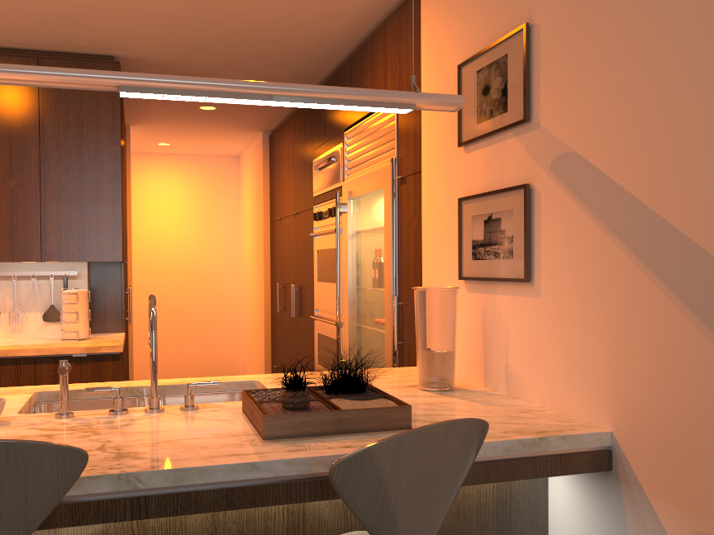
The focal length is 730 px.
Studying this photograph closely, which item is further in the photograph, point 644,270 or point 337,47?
point 337,47

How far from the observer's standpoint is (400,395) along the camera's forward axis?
2.37 meters

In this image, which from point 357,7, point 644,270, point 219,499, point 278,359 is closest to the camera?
point 219,499

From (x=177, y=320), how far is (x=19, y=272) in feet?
12.4

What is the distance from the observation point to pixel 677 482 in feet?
5.32

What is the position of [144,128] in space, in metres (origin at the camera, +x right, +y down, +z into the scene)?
(-1.92, -1.25, 6.65)

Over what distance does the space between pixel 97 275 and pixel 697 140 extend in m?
3.97

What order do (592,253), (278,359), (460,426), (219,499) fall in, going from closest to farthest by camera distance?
(460,426) < (219,499) < (592,253) < (278,359)

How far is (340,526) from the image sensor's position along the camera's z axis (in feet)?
6.42

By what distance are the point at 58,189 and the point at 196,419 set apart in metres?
2.70

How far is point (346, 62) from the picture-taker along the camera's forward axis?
4309 millimetres

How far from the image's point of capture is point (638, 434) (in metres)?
1.75

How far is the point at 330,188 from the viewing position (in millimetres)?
4650

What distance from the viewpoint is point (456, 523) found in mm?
2052

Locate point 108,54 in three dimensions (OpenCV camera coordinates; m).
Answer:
(-1.46, -1.25, 4.36)

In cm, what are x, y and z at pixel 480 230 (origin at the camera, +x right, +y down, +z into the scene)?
(43, -13, 252)

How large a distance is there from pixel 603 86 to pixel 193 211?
22.3 feet

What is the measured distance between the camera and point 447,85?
2824mm

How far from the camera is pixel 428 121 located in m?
3.01

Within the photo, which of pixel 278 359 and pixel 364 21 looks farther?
pixel 278 359

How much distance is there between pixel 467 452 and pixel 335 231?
2922 millimetres

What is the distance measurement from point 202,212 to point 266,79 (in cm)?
355
